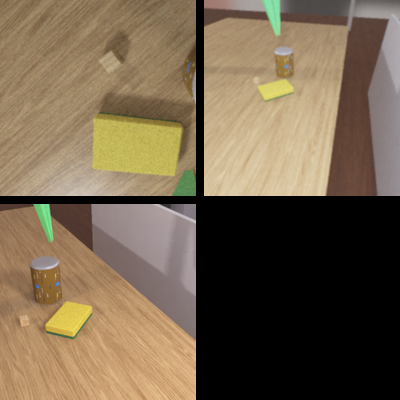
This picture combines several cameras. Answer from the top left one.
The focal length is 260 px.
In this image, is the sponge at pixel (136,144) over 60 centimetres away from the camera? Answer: Nope.
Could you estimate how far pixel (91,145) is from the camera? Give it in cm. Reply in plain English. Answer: The estimated depth of pixel (91,145) from the camera is 36.1 centimetres.
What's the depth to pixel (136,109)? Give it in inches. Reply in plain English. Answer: Pixel (136,109) has a depth from the camera of 13.3 inches.
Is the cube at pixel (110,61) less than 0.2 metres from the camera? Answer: Nope.
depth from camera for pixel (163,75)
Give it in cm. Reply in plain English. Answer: The distance between the lens and pixel (163,75) is 32.0 centimetres.
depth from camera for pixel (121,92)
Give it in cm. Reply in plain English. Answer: Pixel (121,92) has a depth from the camera of 33.7 centimetres.
